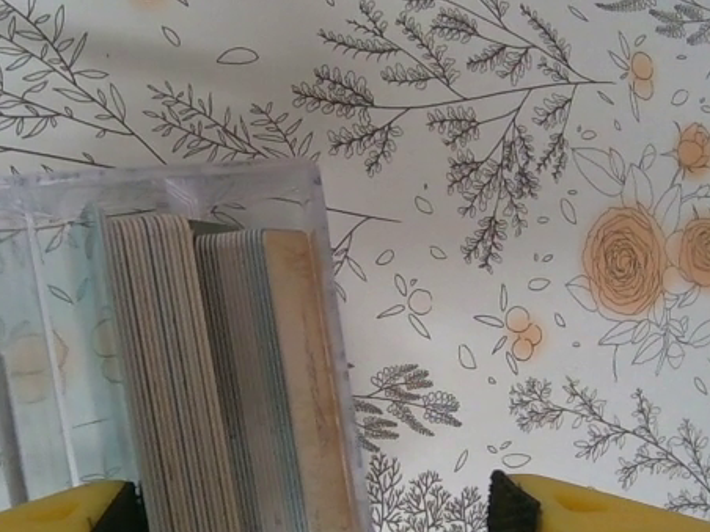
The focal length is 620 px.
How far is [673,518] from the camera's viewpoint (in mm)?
76

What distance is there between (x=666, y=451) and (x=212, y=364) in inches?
7.49

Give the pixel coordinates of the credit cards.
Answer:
[226,415]

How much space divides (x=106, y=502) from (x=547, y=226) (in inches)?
6.68

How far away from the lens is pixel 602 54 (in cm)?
22.4

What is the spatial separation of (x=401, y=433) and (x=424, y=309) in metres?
0.038

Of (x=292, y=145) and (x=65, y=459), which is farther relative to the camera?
(x=292, y=145)

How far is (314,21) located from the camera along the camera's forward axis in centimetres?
17.6

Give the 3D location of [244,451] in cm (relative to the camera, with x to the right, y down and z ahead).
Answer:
(-2.1, 3.5, 11.5)

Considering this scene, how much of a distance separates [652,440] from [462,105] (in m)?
0.139

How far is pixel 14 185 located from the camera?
14.1 cm

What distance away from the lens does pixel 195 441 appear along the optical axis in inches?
4.06

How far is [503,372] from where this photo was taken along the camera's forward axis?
0.200m

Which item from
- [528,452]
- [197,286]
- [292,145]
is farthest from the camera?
[528,452]

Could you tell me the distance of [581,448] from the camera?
0.213m

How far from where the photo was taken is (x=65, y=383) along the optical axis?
0.471ft

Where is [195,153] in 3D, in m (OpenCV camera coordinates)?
(-0.042, -0.030, 0.160)

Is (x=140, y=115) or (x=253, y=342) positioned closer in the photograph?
(x=253, y=342)
